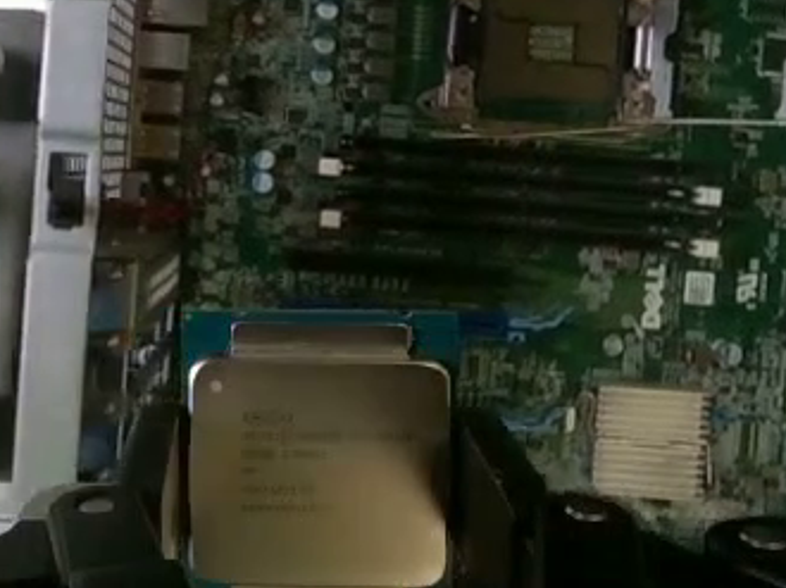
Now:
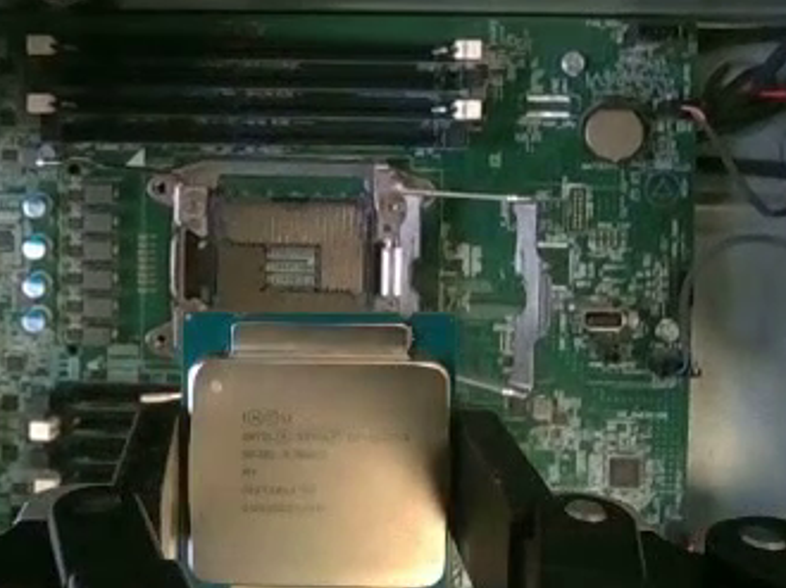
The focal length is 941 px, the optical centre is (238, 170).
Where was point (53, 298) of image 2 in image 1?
[335, 59]
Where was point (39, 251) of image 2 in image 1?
[331, 12]
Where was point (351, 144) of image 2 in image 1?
out of view
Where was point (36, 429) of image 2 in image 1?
[324, 165]
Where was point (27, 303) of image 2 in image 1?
[314, 60]
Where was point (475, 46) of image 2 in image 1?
out of view
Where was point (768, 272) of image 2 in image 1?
out of view
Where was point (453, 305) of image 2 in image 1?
[693, 85]
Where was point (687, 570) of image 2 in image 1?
on the gripper
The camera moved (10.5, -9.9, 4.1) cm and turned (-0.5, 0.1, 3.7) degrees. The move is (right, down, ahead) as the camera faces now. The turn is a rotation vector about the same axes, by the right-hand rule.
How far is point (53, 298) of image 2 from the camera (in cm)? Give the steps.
Same point in image 1: (335, 59)
Lens distortion: small
Without the rotation = (335, 59) rotated by (0.5, -0.1, -3.7) degrees = (326, 45)
Disparity in x = 326 − 53 = 273 px
Pixels from centre = 326 − 238 = 88 px
Depth = (focal length × move right − pixels from centre × move ahead) ÷ disparity = (941 × 10.5 − 88 × 4.1) ÷ 273 = (9880.5 − 360.8) ÷ 273 = 9519.7 ÷ 273 = 34.9 cm
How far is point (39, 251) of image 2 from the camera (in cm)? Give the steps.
Same point in image 1: (331, 12)
Lens distortion: small
Without the rotation = (331, 12) rotated by (0.5, -0.1, -3.7) degrees = (319, -2)
Disparity in x = 319 − 39 = 280 px
Pixels from centre = 319 − 238 = 81 px
Depth = (focal length × move right − pixels from centre × move ahead) ÷ disparity = (941 × 10.5 − 81 × 4.1) ÷ 280 = (9880.5 − 332.1) ÷ 280 = 9548.4 ÷ 280 = 34.1 cm
